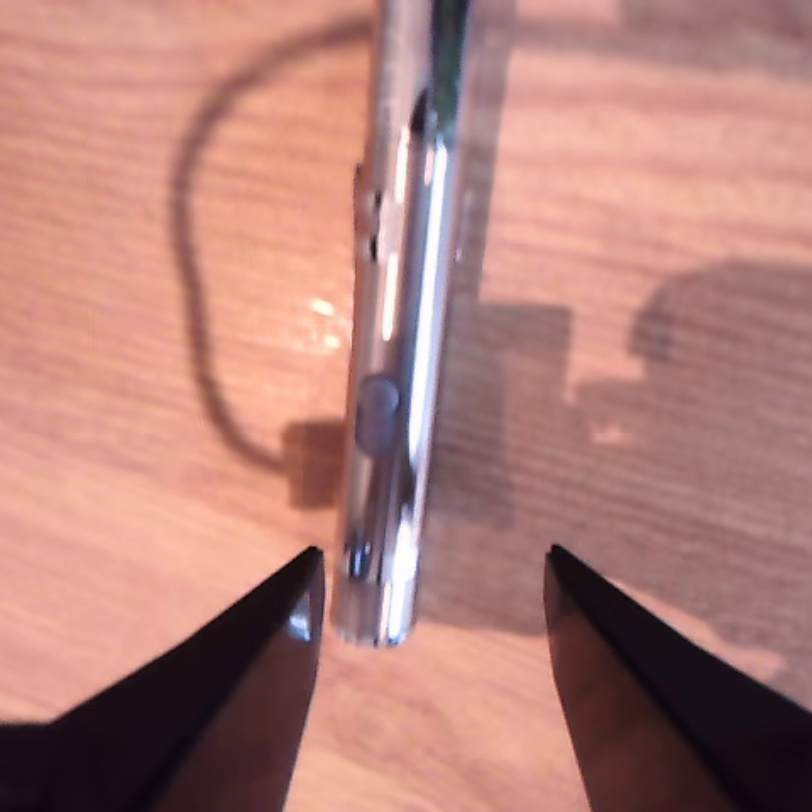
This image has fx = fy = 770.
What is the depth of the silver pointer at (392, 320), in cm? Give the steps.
Actual size: about 1.5 cm
Opposite edges: (354, 318), (444, 325)
Size in pixels = sqrt((444 - 354)^2 + (325 - 318)^2) = 90 px
Distance = focal length * actual size / size in pixels = 770 * 1.5 / 90 = 12.8 cm
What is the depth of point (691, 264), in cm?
12.7
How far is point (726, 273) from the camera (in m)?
0.126
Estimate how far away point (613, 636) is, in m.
0.098
